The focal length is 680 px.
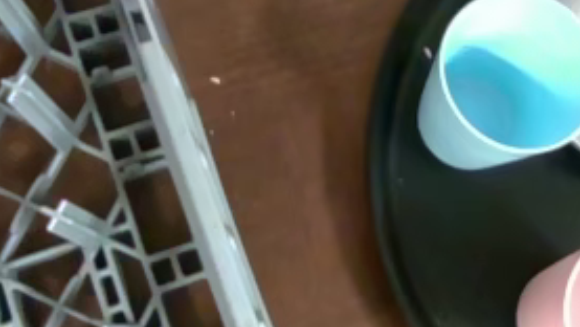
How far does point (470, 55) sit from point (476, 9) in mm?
44

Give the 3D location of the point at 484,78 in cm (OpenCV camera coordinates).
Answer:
(10.6, -4.6, 36.2)

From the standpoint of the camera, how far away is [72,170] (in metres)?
0.361

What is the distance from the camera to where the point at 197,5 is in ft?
1.303

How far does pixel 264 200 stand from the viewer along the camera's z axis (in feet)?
1.218

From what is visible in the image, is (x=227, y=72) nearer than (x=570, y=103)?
No

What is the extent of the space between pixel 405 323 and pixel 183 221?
5.09 inches

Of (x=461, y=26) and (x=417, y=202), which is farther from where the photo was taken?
(x=417, y=202)

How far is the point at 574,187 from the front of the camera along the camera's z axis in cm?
37.7

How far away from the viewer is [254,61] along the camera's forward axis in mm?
390

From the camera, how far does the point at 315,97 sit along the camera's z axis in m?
0.387

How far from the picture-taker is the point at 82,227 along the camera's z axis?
29.3cm

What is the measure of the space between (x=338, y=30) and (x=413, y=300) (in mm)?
160

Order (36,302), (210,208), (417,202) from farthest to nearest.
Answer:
(417,202) → (36,302) → (210,208)

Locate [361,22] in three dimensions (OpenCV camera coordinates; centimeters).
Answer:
(4.3, -8.2, 39.9)

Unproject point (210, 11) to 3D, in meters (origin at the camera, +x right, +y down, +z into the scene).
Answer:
(-0.043, -0.085, 0.396)

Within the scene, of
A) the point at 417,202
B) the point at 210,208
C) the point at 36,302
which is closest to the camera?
the point at 210,208

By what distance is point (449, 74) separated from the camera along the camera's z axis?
1.219 ft

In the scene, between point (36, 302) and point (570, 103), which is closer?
point (570, 103)

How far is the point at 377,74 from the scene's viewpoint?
14.64 inches

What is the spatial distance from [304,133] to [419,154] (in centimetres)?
6.5

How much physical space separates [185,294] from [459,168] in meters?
0.163

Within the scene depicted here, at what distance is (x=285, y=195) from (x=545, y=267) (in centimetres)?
15.0
